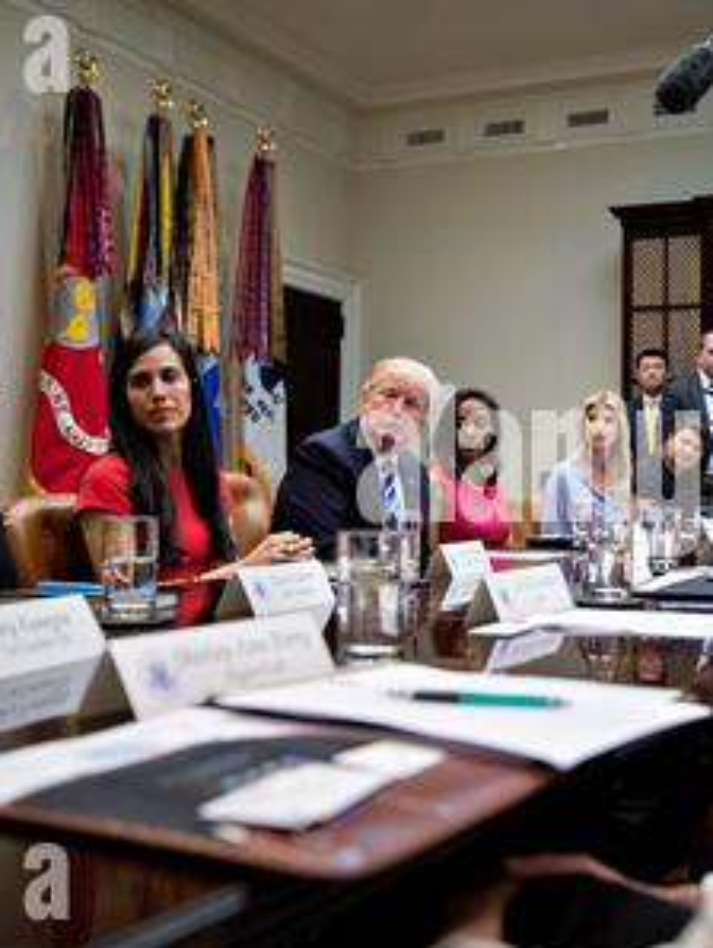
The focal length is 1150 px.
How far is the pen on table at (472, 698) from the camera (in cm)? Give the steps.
Edges: (401, 695), (563, 703)
Real size ≈ 12.5 cm
Size in pixels = √((563 - 401)² + (703 - 695)²) = 162 px
Distance = focal length × real size / size in pixels = 1150 × 12.5 / 162 = 88.7 cm
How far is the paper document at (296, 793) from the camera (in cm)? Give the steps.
Edges: (206, 822), (388, 775)
Real size ≈ 10.2 cm
Size in pixels = √((388 - 206)² + (822 - 775)²) = 188 px
Distance = focal length × real size / size in pixels = 1150 × 10.2 / 188 = 62.4 cm
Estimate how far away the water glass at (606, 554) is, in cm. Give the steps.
Edges: (604, 517), (600, 602)
Real size ≈ 13.3 cm
Size in pixels = √((604 - 600)² + (602 - 517)²) = 85 px
Distance = focal length × real size / size in pixels = 1150 × 13.3 / 85 = 179.9 cm
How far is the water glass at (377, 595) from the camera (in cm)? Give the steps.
Edges: (377, 529), (377, 659)
Real size ≈ 13.7 cm
Size in pixels = 659 - 529 = 130 px
Distance = focal length × real size / size in pixels = 1150 × 13.7 / 130 = 121.2 cm
